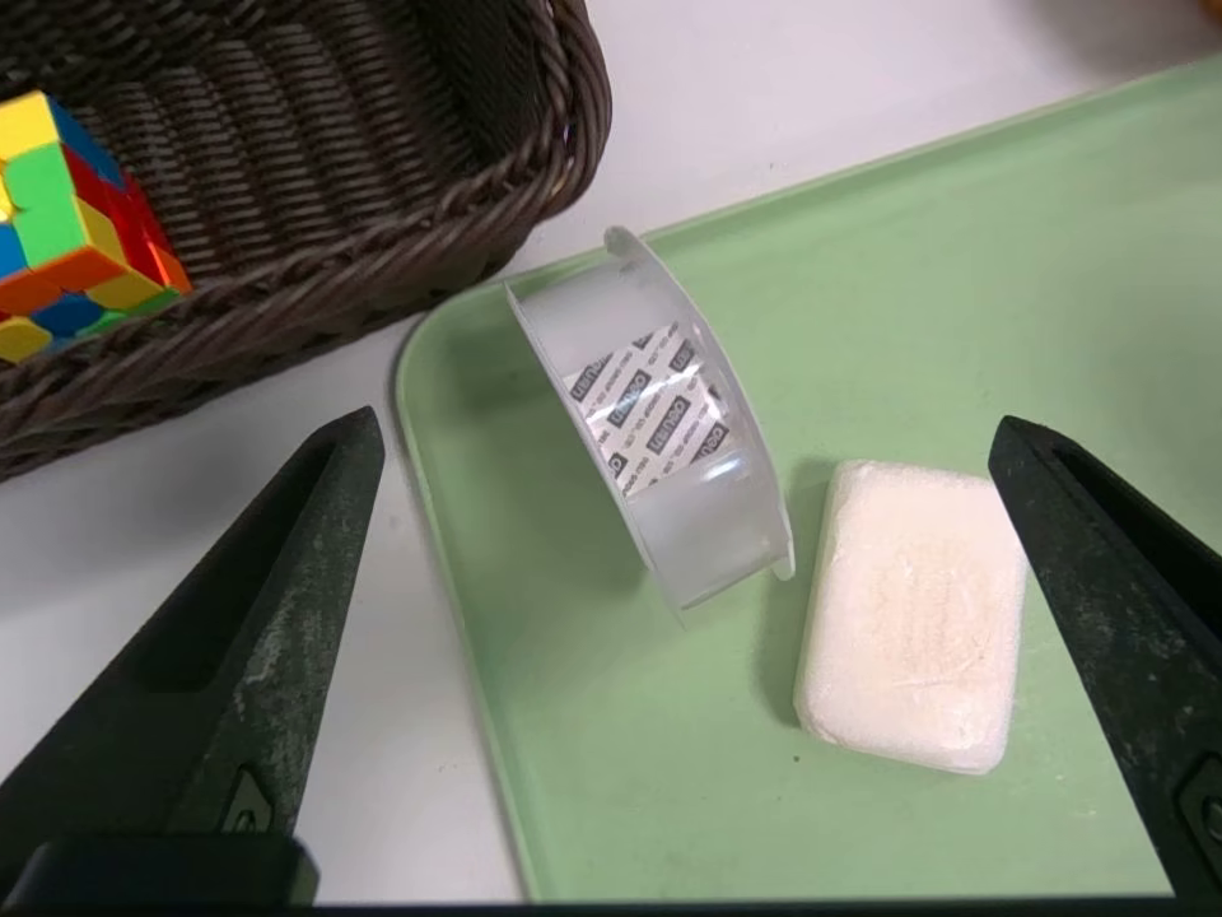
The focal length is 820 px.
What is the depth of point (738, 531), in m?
0.195
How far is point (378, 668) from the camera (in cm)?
27.2
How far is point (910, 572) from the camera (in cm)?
23.9
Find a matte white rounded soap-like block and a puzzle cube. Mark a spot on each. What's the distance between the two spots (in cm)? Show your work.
Matte white rounded soap-like block: at (914, 613), depth ~ 23.6 cm
Puzzle cube: at (15, 222), depth ~ 23.2 cm
Gap across the image ~ 28.1 cm
Depth gap = 23.6 - 23.2 = 0.4 cm
Total distance = sqrt(gap across the image**2 + depth gap**2) = sqrt(28.1**2 + 0.4**2) = 28.1 cm
